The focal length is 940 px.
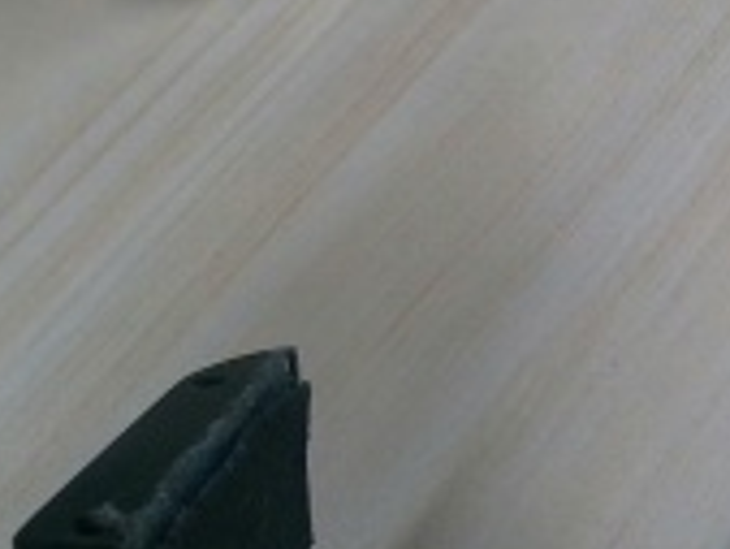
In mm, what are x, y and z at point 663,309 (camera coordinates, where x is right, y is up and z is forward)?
(44, -5, 135)

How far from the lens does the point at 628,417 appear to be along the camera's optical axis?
0.127 metres

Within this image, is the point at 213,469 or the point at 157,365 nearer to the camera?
the point at 213,469

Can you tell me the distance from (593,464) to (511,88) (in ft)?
0.220

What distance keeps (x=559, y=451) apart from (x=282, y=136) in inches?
2.71

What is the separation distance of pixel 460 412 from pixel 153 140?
2.68 inches

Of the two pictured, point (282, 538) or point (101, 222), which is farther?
point (101, 222)

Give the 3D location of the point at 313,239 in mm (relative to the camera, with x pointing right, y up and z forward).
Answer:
(-7, 5, 148)

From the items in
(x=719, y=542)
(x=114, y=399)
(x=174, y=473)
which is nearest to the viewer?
(x=174, y=473)

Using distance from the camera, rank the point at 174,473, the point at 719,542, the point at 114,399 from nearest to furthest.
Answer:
the point at 174,473, the point at 719,542, the point at 114,399

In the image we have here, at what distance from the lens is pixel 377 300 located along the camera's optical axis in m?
0.142

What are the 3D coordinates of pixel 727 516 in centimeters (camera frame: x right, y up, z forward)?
(4.8, -3.3, 11.8)

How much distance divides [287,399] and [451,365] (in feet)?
0.165

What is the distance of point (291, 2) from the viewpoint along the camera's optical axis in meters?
0.174

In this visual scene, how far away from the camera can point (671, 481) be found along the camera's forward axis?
12.1cm

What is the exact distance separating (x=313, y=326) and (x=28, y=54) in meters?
0.072

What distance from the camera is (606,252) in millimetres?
141

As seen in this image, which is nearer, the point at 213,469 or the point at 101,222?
the point at 213,469

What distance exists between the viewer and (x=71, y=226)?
0.155 metres

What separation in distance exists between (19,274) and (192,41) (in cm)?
4.9

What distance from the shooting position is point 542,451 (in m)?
0.126

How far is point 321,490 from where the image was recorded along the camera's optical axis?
0.128 metres

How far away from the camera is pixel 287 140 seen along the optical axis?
15.9 cm
